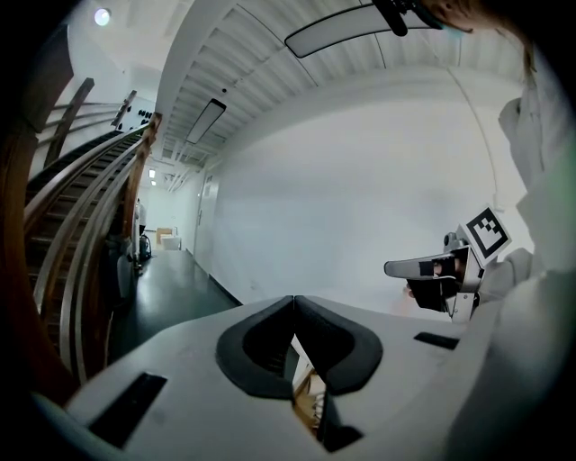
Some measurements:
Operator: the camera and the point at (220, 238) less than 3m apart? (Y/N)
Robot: Y
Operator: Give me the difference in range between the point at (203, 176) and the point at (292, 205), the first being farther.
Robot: approx. 1.64m
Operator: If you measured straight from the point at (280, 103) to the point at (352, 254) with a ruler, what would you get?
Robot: approx. 1.91m
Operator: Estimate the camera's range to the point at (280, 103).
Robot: approx. 1.36m
